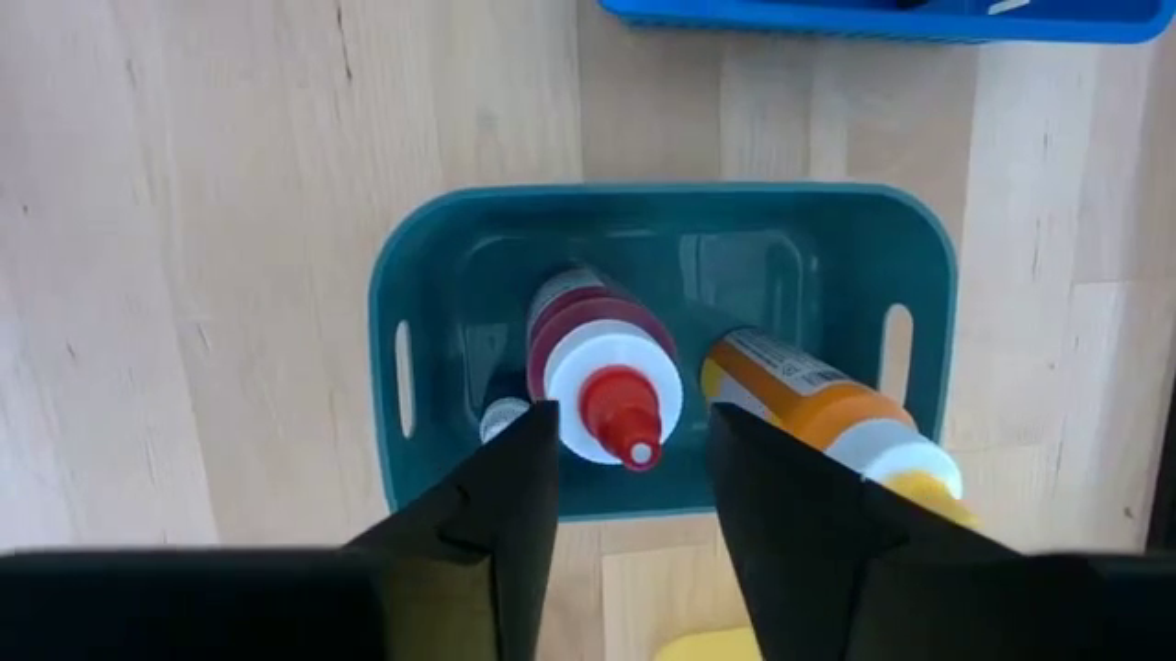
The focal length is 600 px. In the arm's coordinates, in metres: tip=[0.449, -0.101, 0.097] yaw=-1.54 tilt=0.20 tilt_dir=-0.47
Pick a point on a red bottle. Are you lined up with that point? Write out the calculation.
Red bottle: at (598, 382)
Where the gripper would land: (644, 428)
Gap right in the image ~ -0.008 m
Gap up in the image ~ 0.007 m
Image right, in the arm's axes = (cos(yaw), sin(yaw)) = (cos(-1.54), sin(-1.54)) = (0.031, -1.000)
Image up, in the arm's axes = (-sin(yaw), cos(yaw)) = (1.000, 0.031)
Move = gap right * image right + gap up * image up = -0.008 * (0.031, -1.000) + 0.007 * (1.000, 0.031) = (0.007, 0.008) m
Goal = tip + move = (0.449, -0.101) + (0.007, 0.008) = (0.456, -0.093) m
Length of the move = sqrt(0.007**2 + 0.008**2) = 0.011 m
Lined up (within 0.02 m)? 0.011 < 0.02, so yes
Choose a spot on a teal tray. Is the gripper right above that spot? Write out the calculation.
Teal tray: at (421, 292)
Where the gripper would land: (644, 428)
Gap right in the image ~ -0.053 m
Gap up in the image ~ 0.016 m
Image right, in the arm's axes = (cos(yaw), sin(yaw)) = (cos(-1.54), sin(-1.54)) = (0.031, -1.000)
Image up, in the arm's axes = (-sin(yaw), cos(yaw)) = (1.000, 0.031)
Move = gap right * image right + gap up * image up = -0.053 * (0.031, -1.000) + 0.016 * (1.000, 0.031) = (0.014, 0.053) m
Goal = tip + move = (0.449, -0.101) + (0.014, 0.053) = (0.463, -0.048) m
Length of the move = sqrt(0.014**2 + 0.053**2) = 0.055 m
Lined up (within 0.02 m)? 0.055 >= 0.02, so no
